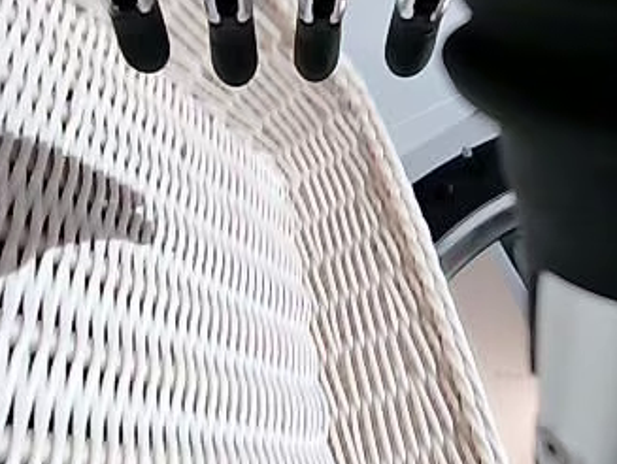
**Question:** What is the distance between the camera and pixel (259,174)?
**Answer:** 29.0cm

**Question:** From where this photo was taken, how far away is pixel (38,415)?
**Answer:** 13.1cm

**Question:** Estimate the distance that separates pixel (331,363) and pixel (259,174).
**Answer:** 9.7cm

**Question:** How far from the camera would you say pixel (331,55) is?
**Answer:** 15.3cm

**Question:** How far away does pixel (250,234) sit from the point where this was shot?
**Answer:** 25.4cm

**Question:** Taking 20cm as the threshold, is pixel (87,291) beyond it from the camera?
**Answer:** No

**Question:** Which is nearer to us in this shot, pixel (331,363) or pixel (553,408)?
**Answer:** Pixel (553,408)

